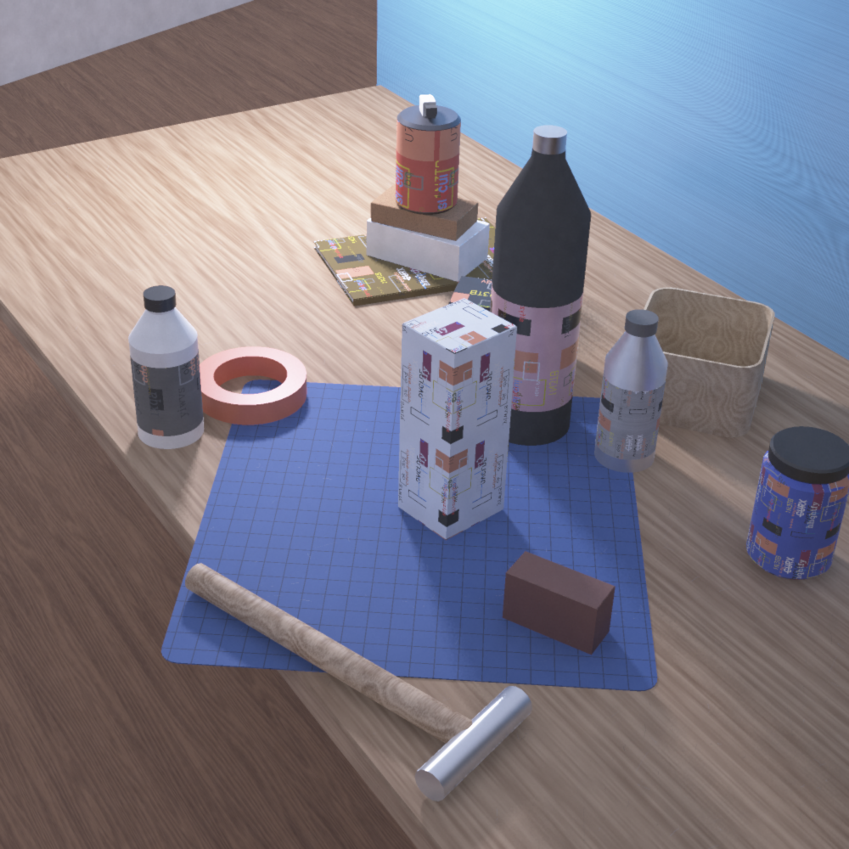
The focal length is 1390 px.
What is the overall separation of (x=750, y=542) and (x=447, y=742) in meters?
0.37

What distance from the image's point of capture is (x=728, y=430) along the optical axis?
140.2cm

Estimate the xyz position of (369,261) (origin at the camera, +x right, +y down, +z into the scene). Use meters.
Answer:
(-0.067, -0.199, 1.693)

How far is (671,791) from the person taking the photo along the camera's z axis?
1015 millimetres

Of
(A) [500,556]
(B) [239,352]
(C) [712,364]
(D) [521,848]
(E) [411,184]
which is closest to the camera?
(D) [521,848]

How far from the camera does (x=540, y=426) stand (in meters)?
1.37

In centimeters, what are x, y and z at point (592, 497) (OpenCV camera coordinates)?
(15.8, 6.9, 131.3)

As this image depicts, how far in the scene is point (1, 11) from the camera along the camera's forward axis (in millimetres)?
3804

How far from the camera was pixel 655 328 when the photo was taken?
1.28 meters

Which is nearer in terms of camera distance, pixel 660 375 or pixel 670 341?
pixel 660 375

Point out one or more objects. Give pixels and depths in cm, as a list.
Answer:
- box (455, 416): 118.2 cm

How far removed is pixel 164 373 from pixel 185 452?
8.7cm

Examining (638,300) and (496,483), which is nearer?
(496,483)

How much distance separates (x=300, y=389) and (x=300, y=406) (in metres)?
0.02

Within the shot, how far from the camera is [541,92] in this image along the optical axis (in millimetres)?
1881

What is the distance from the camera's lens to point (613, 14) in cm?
171.3

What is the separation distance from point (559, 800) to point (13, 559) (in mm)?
1373

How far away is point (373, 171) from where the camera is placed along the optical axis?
194.2cm
